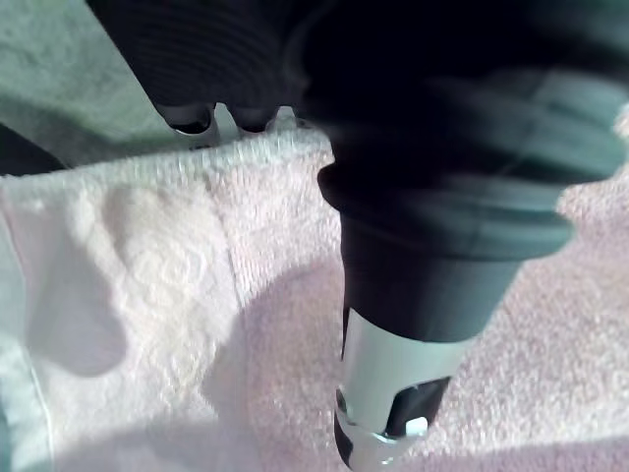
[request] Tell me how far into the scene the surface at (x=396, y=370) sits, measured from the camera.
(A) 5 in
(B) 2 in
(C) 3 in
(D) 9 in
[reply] (C) 3 in
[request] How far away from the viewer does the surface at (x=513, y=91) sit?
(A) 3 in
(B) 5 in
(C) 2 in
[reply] (C) 2 in
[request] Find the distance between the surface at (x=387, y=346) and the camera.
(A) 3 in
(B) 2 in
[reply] (A) 3 in
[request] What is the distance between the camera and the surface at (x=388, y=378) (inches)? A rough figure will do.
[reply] 3 in
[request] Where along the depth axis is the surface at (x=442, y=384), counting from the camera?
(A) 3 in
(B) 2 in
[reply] (A) 3 in
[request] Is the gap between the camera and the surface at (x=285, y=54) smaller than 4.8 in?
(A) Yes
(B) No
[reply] (A) Yes
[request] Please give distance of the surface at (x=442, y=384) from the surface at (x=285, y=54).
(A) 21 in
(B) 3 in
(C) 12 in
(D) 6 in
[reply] (B) 3 in
